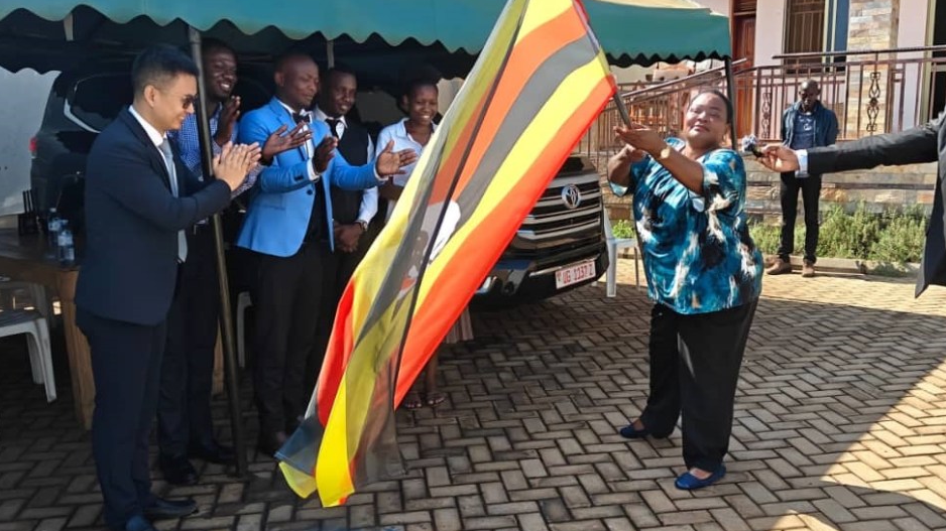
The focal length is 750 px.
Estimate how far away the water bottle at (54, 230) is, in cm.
453.5
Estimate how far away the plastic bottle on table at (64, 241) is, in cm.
405.9
